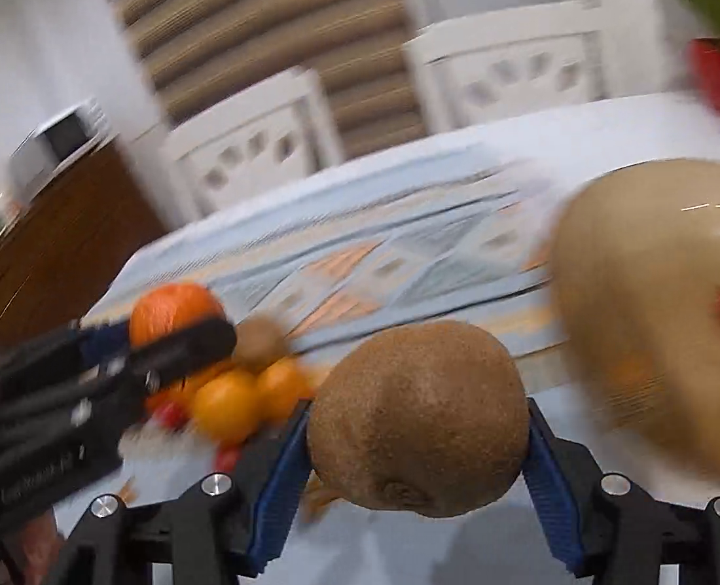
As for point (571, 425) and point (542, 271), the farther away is point (542, 271).
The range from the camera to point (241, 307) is 16.2 inches.
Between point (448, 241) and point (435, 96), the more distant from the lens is point (435, 96).
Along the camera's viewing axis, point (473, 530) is 7.0 inches out.
